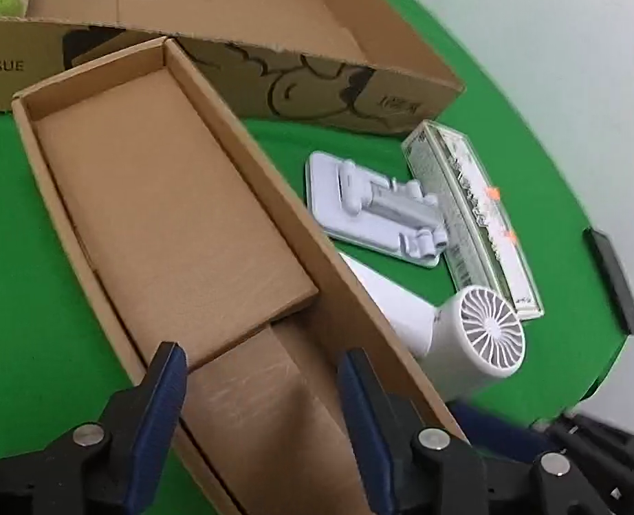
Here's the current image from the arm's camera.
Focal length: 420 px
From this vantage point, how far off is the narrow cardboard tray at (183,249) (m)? 0.145 meters.
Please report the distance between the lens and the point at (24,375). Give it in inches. 5.2 inches.
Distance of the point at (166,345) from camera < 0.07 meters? No.
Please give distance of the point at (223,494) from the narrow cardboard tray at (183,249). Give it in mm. 84 millimeters.
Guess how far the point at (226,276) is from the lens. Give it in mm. 145 millimeters.
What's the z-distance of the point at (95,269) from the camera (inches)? 5.2 inches.
